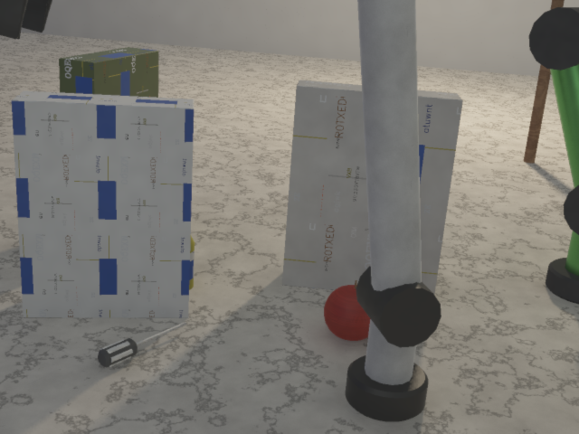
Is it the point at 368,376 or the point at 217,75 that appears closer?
the point at 368,376

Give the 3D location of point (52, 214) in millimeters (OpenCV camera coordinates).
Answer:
(-279, -3, 870)

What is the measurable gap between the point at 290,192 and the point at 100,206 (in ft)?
0.855

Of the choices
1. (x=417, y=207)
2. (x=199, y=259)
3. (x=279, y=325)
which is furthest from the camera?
(x=199, y=259)

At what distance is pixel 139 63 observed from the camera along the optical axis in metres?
1.122

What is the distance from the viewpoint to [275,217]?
52.22 inches

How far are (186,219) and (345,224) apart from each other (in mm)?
234

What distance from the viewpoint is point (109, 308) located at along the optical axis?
919 millimetres

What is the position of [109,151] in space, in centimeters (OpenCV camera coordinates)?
(-20.7, -7.6, 85.3)

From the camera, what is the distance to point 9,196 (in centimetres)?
133.3

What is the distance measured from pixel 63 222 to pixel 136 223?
0.084 meters

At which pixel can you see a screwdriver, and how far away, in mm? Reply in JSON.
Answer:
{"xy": [126, 348], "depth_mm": 822}

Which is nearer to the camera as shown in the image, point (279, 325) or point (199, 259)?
point (279, 325)

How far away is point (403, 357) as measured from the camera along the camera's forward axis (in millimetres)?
745

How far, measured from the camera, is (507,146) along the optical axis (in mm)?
2017

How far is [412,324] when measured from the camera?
0.721 m

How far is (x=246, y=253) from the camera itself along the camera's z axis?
1155 mm

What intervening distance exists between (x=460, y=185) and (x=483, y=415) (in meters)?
0.899

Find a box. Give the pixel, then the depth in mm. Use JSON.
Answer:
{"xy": [103, 204], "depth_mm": 873}
